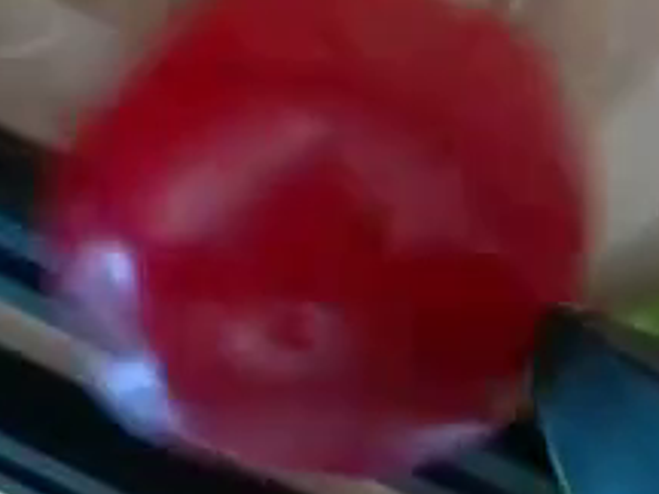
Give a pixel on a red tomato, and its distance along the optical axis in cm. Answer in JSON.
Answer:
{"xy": [318, 214], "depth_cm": 11.9}

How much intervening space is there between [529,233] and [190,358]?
44 mm

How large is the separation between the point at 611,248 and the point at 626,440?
0.304 ft

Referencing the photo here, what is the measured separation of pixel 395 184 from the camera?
12.1 cm

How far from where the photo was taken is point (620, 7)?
0.513 ft

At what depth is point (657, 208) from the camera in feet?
0.59

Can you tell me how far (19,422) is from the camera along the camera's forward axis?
0.704ft

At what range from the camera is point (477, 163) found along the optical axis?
12.5 centimetres

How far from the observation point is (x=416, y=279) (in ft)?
0.40

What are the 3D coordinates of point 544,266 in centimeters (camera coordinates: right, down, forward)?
(2.6, 0.2, 13.0)

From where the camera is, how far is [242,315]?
12.0cm

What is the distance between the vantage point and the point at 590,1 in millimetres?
156

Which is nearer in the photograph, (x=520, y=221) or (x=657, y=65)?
(x=520, y=221)

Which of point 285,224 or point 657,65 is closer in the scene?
point 285,224

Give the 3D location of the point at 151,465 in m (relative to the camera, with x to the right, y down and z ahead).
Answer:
(-0.041, 0.050, 0.226)

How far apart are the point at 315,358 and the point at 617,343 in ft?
0.12
